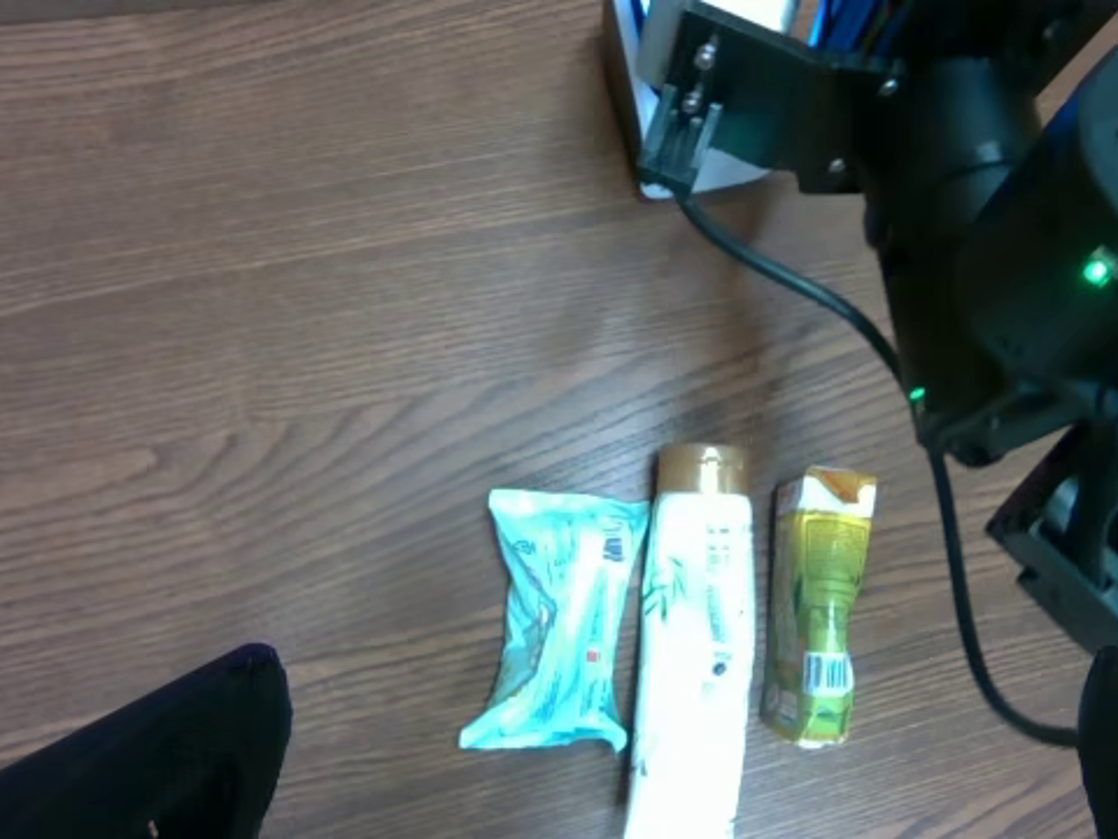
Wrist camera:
Check the length of the green packet located at [825, 502].
13.1 centimetres.
What is the Euclidean distance between the green packet located at [825, 502] and the teal packet located at [567, 534]?
13.1 centimetres.
